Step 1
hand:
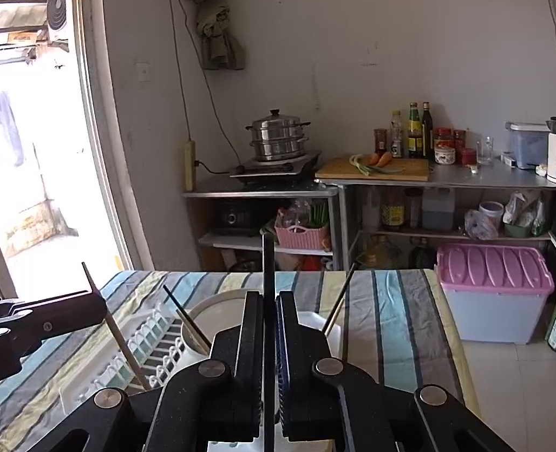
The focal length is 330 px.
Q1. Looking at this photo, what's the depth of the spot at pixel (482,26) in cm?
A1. 111.6 centimeters

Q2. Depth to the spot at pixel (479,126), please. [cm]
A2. 129.6 centimeters

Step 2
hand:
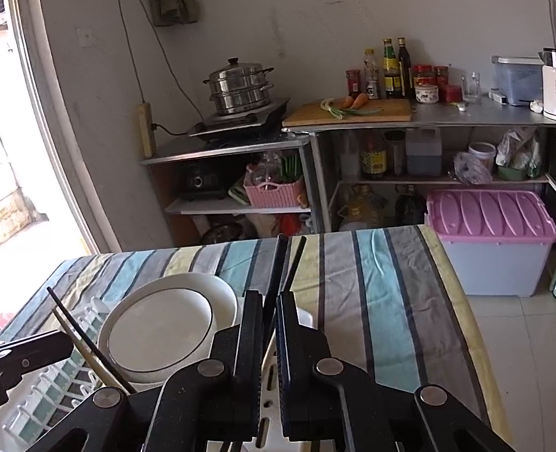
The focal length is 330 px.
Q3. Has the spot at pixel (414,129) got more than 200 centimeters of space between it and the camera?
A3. no

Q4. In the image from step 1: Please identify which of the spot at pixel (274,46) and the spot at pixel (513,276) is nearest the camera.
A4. the spot at pixel (513,276)

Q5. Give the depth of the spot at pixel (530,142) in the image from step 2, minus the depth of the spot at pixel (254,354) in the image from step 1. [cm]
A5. 96.5 centimeters

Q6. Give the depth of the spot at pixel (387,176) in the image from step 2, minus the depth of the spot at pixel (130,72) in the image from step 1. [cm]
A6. 20.0 centimeters

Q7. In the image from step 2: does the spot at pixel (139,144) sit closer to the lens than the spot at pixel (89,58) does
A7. no

